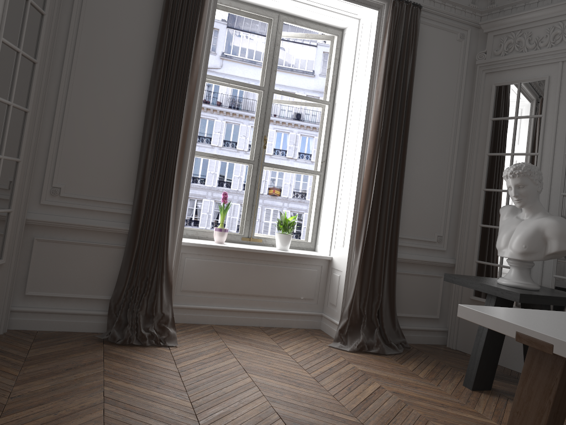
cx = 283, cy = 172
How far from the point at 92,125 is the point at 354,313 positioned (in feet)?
8.63

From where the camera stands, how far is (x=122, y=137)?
12.2 ft

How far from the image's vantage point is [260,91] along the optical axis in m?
4.95

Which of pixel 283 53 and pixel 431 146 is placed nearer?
pixel 431 146

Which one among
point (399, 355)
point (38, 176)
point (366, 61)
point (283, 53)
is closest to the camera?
point (38, 176)

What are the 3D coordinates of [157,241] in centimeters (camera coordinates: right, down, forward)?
(-94, 52, 367)

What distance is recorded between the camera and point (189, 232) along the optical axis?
453 cm

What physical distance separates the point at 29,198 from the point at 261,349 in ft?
6.66

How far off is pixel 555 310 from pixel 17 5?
14.5 feet

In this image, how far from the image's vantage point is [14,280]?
11.0 ft

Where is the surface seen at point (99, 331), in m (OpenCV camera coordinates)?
(-1.35, 1.17, 3.61)

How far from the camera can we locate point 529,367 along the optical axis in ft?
6.69

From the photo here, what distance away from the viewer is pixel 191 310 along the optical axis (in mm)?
4207

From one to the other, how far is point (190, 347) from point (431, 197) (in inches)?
102

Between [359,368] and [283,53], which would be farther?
[283,53]

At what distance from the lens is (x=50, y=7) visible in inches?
133

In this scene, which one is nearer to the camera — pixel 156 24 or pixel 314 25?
pixel 156 24

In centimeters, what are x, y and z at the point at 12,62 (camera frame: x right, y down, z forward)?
(-165, -67, 298)

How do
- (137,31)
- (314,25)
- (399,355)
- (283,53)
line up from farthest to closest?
(283,53) → (314,25) → (399,355) → (137,31)

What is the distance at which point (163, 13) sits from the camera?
376cm

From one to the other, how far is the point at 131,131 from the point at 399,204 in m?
2.38

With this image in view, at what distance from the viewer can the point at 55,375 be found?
2735mm

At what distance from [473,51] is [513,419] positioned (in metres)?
3.73
